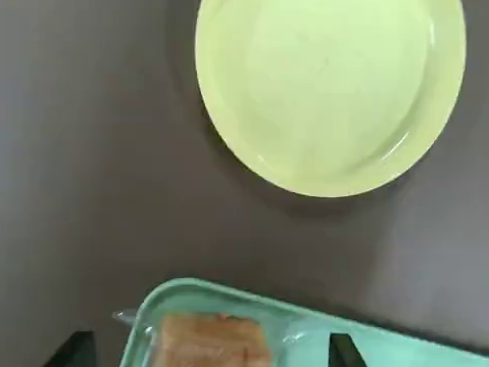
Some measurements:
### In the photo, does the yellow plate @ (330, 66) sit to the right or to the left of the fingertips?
right

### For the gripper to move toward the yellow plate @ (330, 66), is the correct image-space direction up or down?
up

